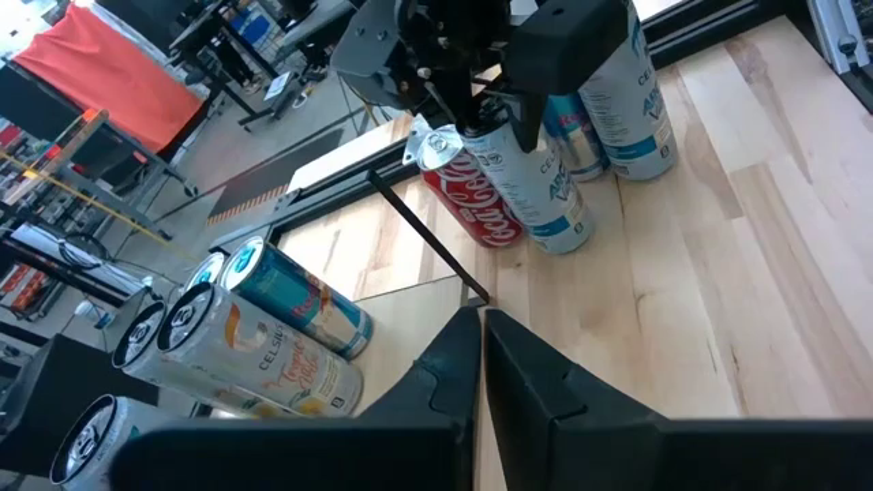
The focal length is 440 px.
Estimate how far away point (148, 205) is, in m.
4.441
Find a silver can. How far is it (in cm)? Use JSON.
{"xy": [116, 418], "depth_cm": 27.6}
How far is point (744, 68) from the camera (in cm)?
41.2
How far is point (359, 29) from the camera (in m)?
0.250
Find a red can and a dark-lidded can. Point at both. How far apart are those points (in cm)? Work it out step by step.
Red can: at (453, 176), depth ≈ 37.7 cm
Dark-lidded can: at (565, 115), depth ≈ 38.4 cm
Offset across the image ≈ 11.2 cm
Depth offset = 38.4 - 37.7 = 0.7 cm
Total distance = √(offset across the image² + depth offset²) = √(11.2² + 0.7²) = 11.2 cm
